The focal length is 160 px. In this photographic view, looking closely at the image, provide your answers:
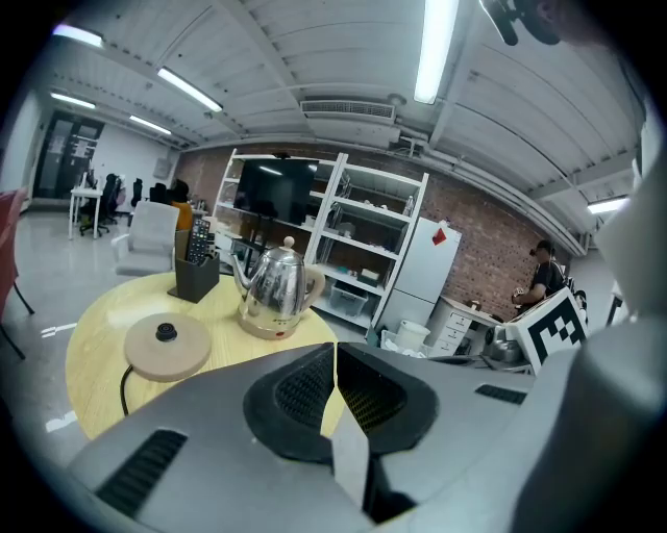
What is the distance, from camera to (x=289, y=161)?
1.574 m

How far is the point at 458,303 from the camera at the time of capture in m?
1.870

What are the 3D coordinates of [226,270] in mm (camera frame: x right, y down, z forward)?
(-1697, 63, 2214)

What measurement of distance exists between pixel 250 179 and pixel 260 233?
77.6 cm

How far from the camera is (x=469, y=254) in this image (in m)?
1.942

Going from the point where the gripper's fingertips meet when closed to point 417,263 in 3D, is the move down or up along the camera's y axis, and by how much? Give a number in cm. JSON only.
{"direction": "up", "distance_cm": 7.8}

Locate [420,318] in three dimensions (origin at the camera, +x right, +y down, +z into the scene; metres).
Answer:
(0.981, 0.593, 1.622)

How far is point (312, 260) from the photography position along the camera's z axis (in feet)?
6.109

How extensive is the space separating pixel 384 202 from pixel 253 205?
5.936 ft

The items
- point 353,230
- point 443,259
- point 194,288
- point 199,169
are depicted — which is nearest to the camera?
point 194,288

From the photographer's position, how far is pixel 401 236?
2044 mm

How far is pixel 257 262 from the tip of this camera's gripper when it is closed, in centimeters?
29.2

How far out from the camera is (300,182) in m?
1.544

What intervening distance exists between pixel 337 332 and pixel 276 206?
63.04 inches

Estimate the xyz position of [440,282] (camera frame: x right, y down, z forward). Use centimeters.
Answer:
(116.6, 18.2, 154.4)

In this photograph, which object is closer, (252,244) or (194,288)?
(194,288)

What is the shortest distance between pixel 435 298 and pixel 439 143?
2269 millimetres

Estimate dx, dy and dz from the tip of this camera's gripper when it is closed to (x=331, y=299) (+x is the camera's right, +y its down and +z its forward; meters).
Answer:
(-0.035, 0.326, 1.665)

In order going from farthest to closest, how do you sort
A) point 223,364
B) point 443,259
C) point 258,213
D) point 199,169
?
point 199,169, point 258,213, point 443,259, point 223,364

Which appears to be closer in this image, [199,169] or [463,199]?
[463,199]

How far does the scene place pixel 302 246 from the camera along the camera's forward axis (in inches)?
99.43

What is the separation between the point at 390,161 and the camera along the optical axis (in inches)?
83.70

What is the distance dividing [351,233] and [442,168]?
1631 millimetres

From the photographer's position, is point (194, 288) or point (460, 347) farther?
point (460, 347)

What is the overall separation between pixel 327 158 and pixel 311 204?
0.865 meters

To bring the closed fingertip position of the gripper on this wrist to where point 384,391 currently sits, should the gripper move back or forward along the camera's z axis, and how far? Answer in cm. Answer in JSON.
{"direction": "back", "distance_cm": 4.5}

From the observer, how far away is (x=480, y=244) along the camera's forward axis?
6.175ft
